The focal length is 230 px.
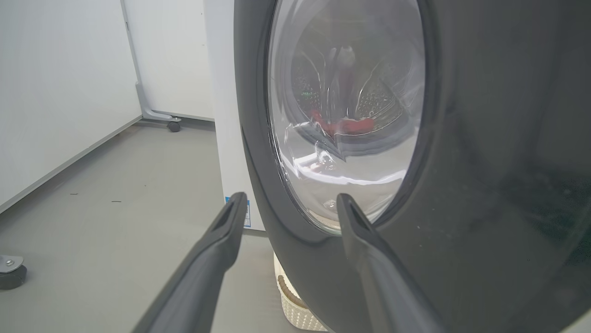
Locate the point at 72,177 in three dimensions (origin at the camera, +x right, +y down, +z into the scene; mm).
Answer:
(-830, -14, 799)

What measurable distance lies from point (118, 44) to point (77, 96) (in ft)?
1.027

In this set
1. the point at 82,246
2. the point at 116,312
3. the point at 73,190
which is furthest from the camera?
the point at 73,190

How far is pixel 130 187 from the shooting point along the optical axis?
79.4 centimetres

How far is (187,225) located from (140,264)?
159mm

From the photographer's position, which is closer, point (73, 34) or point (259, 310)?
point (259, 310)

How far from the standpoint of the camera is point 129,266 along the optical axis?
1.800 ft

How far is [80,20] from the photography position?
716 millimetres

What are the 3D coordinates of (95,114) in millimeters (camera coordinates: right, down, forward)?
(-788, -259, 848)

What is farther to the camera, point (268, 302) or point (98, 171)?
point (98, 171)

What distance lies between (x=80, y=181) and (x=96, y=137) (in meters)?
0.197

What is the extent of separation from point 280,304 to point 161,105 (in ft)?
3.694

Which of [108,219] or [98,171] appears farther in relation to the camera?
[98,171]

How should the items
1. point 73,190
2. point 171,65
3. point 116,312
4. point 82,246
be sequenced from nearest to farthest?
point 116,312, point 82,246, point 73,190, point 171,65

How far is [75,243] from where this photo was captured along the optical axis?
1.899 ft

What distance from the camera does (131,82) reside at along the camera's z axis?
1026mm

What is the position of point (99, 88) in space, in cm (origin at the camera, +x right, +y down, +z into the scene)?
(-77.6, -36.5, 84.9)

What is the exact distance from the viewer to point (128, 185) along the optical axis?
2.613ft

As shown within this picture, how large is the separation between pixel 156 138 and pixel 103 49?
1.360 feet

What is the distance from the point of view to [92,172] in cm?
83.4

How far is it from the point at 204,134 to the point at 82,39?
582 millimetres

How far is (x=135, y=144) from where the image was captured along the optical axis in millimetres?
1045

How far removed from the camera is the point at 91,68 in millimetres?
797
